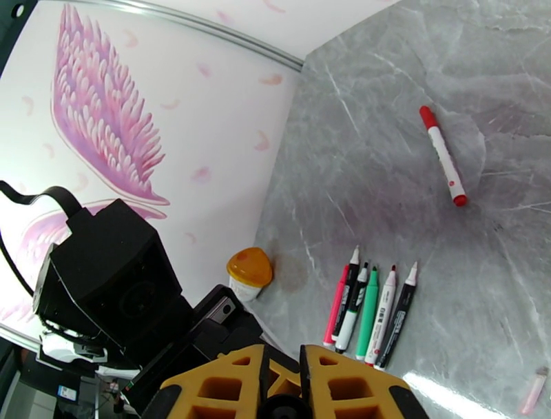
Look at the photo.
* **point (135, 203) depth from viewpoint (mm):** 684
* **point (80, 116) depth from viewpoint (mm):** 590
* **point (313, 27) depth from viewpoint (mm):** 613
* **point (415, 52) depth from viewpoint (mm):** 375
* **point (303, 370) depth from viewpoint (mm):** 80
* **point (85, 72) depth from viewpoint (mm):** 571
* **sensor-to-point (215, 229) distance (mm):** 772
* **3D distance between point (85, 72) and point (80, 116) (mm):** 127
